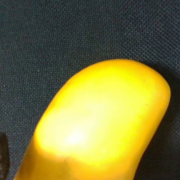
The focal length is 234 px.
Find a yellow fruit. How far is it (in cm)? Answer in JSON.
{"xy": [100, 122], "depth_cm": 10.8}
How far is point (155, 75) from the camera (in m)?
0.121
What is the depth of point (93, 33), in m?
0.158
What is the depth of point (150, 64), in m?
0.153
